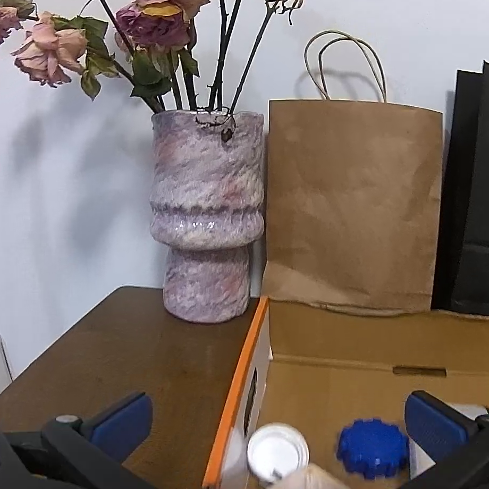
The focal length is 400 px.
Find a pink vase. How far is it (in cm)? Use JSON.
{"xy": [209, 180], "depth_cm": 38.3}
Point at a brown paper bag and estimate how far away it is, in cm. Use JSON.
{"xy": [354, 173], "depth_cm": 42.2}
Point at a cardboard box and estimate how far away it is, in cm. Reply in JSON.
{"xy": [315, 370], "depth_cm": 37.9}
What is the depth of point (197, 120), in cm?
35.1
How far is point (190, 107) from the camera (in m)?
0.382
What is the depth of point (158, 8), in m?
0.247
